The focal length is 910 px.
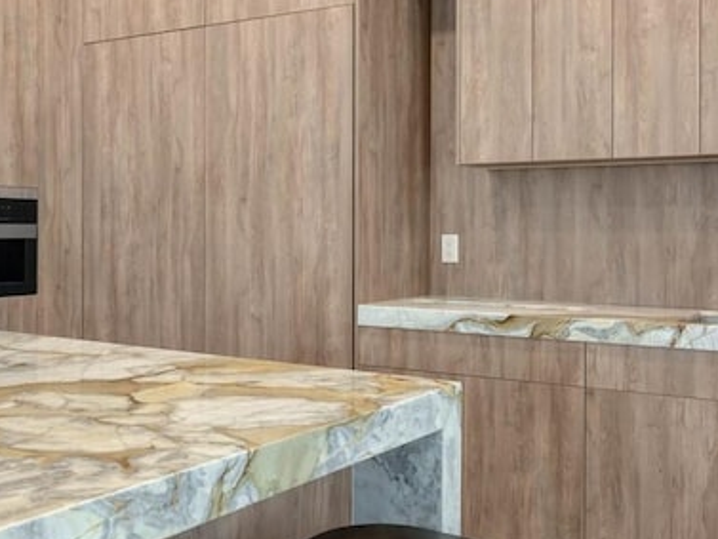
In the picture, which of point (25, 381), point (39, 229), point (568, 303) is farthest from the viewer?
point (39, 229)

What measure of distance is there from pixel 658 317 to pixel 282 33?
184cm

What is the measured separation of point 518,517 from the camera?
322 centimetres

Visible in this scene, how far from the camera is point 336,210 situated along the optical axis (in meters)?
3.59

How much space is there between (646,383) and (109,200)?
101 inches

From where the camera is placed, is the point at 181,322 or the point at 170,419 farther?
the point at 181,322

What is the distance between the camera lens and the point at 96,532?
973 mm

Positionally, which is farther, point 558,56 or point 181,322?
point 181,322

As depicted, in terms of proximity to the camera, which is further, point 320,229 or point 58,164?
point 58,164

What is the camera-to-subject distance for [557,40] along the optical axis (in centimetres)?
334

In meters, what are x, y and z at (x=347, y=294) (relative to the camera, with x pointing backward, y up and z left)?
(-3.57, -0.10, 0.04)

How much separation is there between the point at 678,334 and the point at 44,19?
3.20 meters

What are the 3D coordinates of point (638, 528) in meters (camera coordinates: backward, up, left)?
(-2.99, -0.84, -0.91)

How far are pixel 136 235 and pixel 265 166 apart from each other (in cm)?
80

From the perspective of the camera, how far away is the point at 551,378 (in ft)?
10.3

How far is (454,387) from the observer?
1.69 meters

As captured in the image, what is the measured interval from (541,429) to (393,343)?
638 millimetres

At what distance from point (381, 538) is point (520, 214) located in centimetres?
236

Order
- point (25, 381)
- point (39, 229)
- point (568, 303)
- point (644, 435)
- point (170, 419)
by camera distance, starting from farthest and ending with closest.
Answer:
point (39, 229) > point (568, 303) > point (644, 435) > point (25, 381) > point (170, 419)

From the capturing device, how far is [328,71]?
141 inches

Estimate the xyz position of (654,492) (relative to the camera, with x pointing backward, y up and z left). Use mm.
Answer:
(-2962, -718, -953)

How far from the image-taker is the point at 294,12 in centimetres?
368

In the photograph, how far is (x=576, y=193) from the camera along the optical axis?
11.9ft
